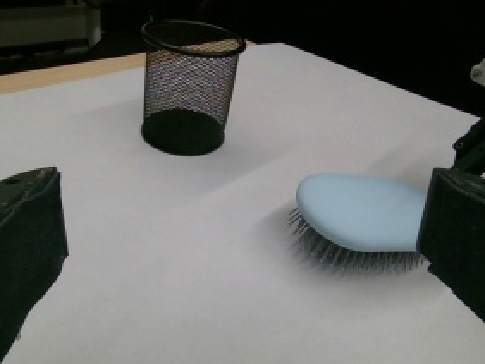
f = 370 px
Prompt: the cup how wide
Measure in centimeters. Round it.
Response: 8

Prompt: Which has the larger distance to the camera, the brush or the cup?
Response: cup

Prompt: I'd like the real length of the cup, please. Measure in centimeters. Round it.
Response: 13

